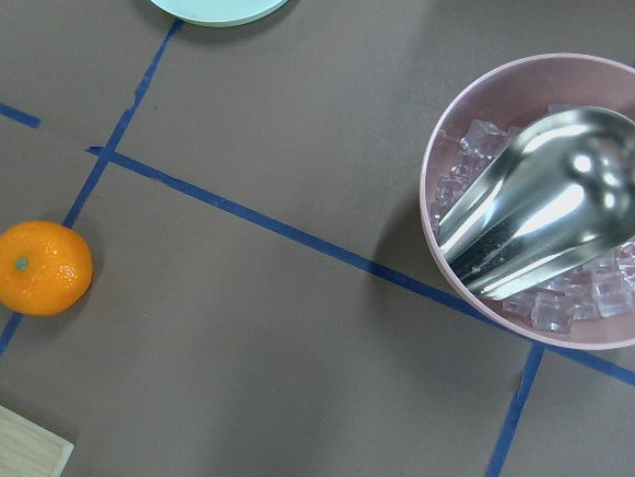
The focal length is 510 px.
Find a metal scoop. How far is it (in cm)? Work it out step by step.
Pixel: (562, 197)
Opposite edges: (519, 135), (583, 263)
Apparent size = √((583 - 519)² + (263 - 135)²) = 143 px
Real size ≈ 9.7 cm
Distance = focal length · real size / apparent size = 510 · 9.7 / 143 = 34.6 cm
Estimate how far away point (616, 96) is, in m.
0.371
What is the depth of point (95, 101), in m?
0.470
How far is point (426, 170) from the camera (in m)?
0.349
